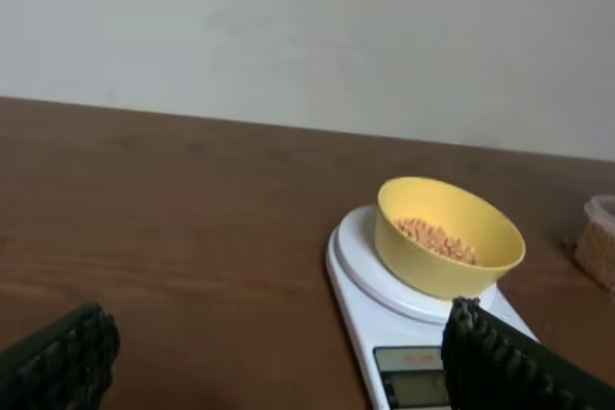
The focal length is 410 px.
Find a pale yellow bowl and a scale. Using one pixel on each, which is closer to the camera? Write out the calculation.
Pale yellow bowl: pixel (426, 198), depth ≈ 38.4 cm
Scale: pixel (396, 317), depth ≈ 30.9 cm
Compare the depths: 30.9 < 38.4
Answer: scale
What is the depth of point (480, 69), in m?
0.673
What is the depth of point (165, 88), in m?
0.579
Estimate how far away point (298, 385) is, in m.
0.271
